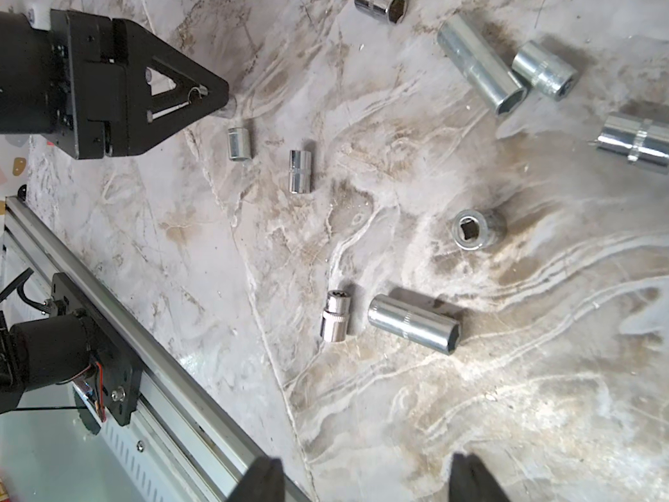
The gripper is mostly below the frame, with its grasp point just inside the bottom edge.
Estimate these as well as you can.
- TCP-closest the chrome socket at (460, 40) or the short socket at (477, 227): the short socket
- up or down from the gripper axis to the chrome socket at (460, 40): up
